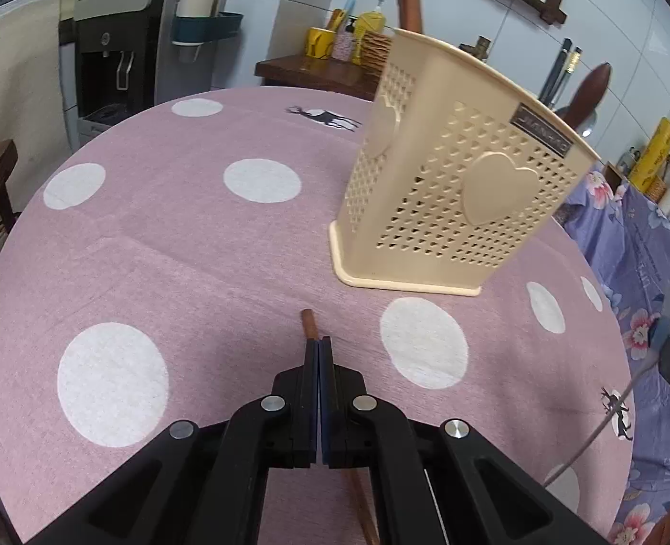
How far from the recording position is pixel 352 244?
0.18 meters

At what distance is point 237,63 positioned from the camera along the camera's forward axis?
62.1 cm

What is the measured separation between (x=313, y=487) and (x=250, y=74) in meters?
0.86

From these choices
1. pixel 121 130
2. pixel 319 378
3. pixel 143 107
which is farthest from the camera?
pixel 143 107

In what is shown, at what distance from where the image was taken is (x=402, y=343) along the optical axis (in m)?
0.18

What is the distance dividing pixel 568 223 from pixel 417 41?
0.76 metres

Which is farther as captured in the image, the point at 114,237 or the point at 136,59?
the point at 136,59

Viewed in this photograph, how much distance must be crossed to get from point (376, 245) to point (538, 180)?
4.27 inches

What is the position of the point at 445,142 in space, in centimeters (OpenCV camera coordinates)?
(5.0, -5.8, 11.6)

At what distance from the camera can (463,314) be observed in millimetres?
212

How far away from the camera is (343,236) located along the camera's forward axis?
201 mm

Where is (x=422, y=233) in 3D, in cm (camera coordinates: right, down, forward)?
(5.3, -2.3, 16.9)

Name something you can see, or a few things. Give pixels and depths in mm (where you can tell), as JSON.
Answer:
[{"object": "pink polka-dot table", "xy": [204, 237], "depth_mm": 186}, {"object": "water dispenser", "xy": [126, 56]}, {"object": "cream perforated utensil holder", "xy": [451, 190], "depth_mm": 140}, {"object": "brown wooden chopstick", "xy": [309, 323], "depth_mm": 169}, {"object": "floral purple cloth", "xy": [642, 285]}]

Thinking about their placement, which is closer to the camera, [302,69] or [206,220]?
[206,220]

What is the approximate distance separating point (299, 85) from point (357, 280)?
0.60 meters

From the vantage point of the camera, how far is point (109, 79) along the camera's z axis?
44.8 centimetres

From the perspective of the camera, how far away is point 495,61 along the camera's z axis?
725mm

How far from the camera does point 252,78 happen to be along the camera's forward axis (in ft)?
2.13
